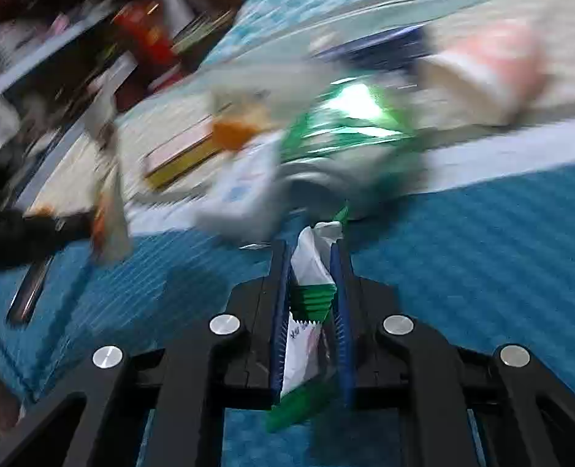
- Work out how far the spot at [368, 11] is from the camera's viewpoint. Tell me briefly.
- I'd estimate 51.1 centimeters.
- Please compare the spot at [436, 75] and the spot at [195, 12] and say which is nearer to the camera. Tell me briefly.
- The spot at [436, 75].
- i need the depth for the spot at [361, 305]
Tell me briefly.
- About 10.2 centimeters from the camera.
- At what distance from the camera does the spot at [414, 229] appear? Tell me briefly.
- Roughly 21.6 centimeters.
